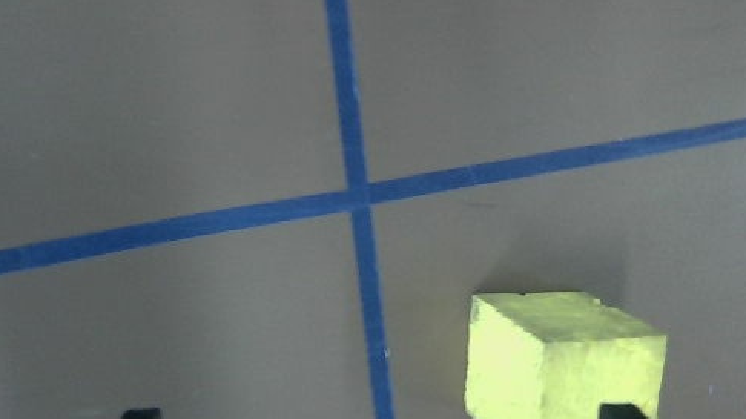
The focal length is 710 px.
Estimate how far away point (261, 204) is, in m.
0.312
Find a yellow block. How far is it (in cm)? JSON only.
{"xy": [551, 355], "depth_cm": 28.4}
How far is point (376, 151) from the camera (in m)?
0.320
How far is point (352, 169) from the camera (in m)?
0.319
